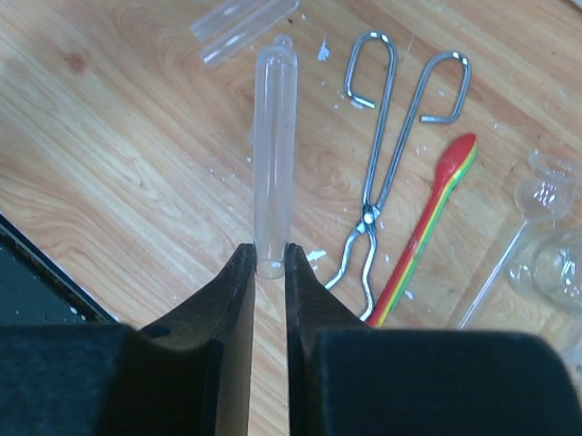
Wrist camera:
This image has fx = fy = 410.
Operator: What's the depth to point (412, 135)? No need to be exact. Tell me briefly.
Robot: Point (412, 135) lies at roughly 26 cm from the camera.
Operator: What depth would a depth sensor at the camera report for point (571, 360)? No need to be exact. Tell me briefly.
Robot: Point (571, 360) appears at a camera distance of 25 cm.
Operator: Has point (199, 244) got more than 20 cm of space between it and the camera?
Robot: yes
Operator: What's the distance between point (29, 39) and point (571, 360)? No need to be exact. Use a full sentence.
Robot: The actual distance between point (29, 39) and point (571, 360) is close to 42 cm.
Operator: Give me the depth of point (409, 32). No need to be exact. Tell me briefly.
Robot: The distance between the lens and point (409, 32) is 26 cm.
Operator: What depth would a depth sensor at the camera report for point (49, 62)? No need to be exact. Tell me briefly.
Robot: The camera depth at point (49, 62) is 28 cm.
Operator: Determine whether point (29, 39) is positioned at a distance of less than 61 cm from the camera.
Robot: yes
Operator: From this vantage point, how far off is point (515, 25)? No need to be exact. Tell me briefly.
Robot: The camera is separated from point (515, 25) by 26 cm.
